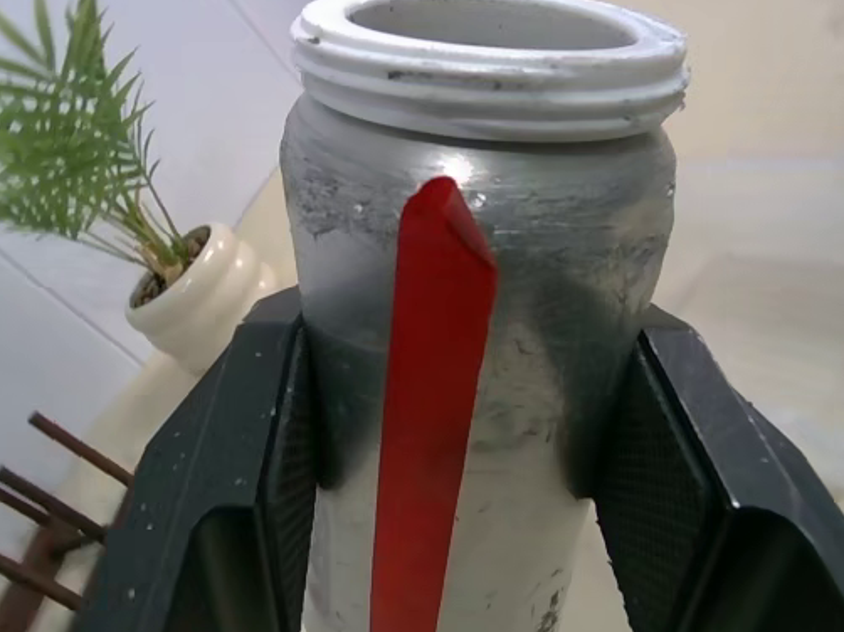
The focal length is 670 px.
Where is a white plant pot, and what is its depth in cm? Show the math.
Location: (189, 320)
Endpoints: (157, 346), (249, 246)
Apparent span = √((249 - 157)² + (346 - 246)²) = 136 px
Actual span ≈ 10.6 cm
Distance from the camera = focal length × actual span / apparent span = 670 × 10.6 / 136 = 52.2 cm
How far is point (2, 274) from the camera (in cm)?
47.3
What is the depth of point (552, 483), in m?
0.077
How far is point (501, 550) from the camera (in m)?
0.079
